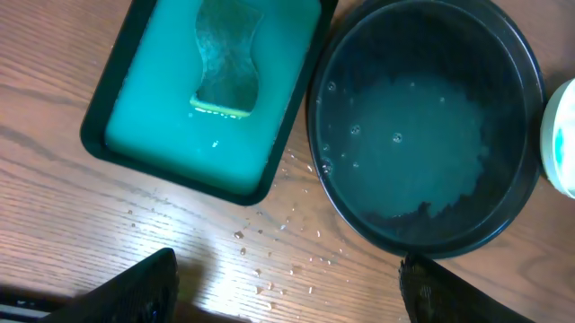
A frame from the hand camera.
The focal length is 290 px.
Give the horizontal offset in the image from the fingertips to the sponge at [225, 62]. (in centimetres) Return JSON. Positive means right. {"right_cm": -6.8}
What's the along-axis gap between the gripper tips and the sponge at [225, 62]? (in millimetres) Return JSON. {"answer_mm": 253}
